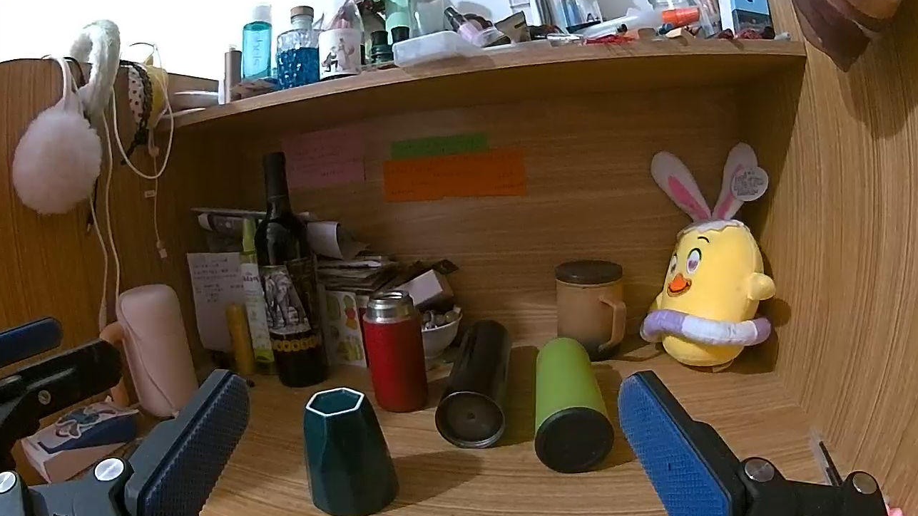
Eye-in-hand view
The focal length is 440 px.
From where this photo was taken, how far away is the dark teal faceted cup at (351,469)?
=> 0.293 metres
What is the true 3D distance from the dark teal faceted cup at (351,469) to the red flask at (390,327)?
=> 0.173 metres
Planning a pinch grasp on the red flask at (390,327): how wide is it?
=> 0.060 metres
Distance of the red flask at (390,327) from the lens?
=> 0.444 metres
